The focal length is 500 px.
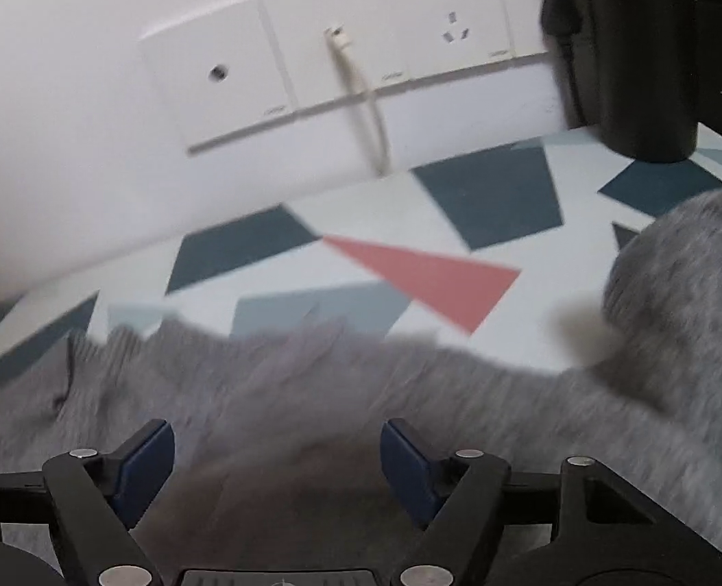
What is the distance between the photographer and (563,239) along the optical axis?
0.28 metres

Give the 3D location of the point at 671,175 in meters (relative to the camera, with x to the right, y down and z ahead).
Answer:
(0.216, -0.080, 0.305)

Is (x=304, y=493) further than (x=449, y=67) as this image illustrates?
No

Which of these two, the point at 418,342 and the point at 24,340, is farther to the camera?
the point at 24,340

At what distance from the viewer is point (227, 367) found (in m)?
0.24

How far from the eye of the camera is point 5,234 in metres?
0.36

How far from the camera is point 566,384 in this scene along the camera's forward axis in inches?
6.87

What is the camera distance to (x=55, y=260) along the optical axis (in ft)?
1.26

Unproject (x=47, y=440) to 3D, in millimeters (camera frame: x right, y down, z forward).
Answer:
(-163, 79, 232)

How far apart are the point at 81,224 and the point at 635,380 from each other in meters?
0.39

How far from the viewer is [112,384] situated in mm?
251

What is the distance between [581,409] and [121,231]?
355 millimetres

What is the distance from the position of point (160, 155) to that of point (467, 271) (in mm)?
235

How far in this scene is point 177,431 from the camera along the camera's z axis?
21.6cm

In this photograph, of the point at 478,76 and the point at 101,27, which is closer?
the point at 101,27

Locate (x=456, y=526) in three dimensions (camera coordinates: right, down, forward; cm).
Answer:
(1.5, 3.5, 7.2)

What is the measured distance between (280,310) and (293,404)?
0.09 m

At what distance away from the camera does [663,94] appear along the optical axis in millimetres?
293

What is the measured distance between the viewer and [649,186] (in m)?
0.30

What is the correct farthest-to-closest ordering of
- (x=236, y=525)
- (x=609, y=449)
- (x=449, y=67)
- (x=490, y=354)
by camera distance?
(x=449, y=67) → (x=490, y=354) → (x=236, y=525) → (x=609, y=449)

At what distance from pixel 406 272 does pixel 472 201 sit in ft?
0.26

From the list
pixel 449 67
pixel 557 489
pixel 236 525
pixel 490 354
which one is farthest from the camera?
pixel 449 67

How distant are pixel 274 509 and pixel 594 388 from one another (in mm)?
121
